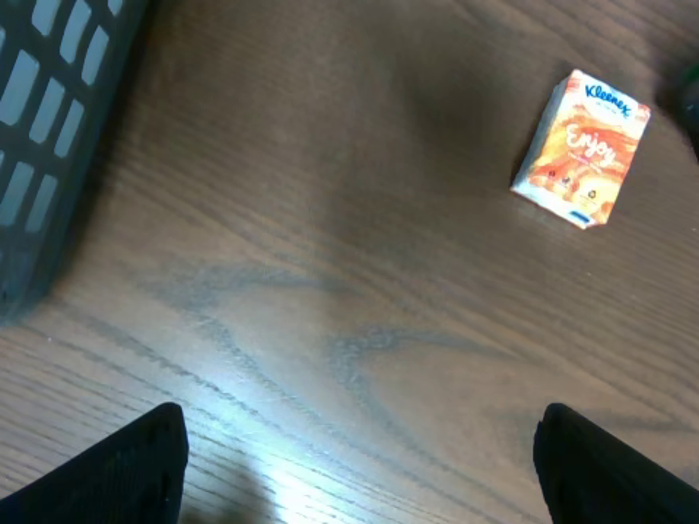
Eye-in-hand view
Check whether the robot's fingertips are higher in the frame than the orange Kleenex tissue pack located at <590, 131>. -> No.
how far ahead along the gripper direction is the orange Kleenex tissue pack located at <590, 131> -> Around 0.189 metres.
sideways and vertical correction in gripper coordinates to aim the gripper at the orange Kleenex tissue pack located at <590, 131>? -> Right: 0.125 metres, then up: 0.024 metres.
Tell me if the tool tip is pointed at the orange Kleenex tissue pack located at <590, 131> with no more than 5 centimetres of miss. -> No.
